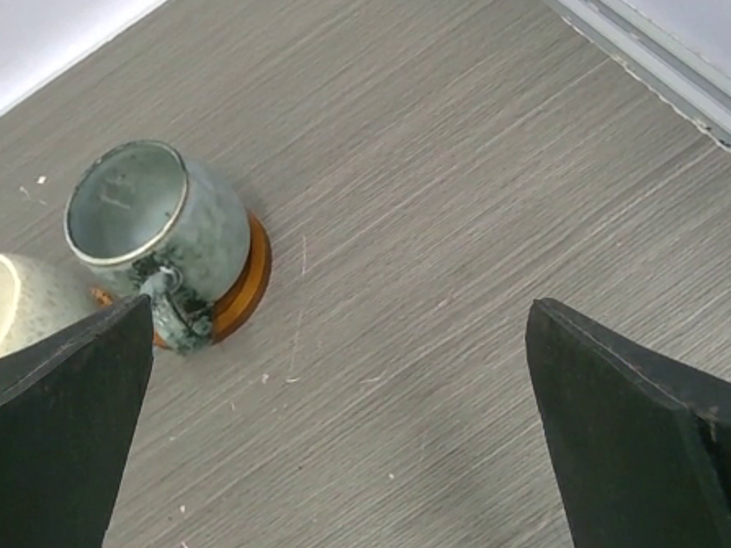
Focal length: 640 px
**Question:** Quick one: the spot at (614,442) or the spot at (309,77), which is farther out from the camera?
**Answer:** the spot at (309,77)

**Question:** Is the spot at (633,233) or is the spot at (147,53) the farther one from the camera?
**Answer:** the spot at (147,53)

**Question:** Depth reading at the spot at (614,391), in millimeters?
**Answer:** ~103 mm

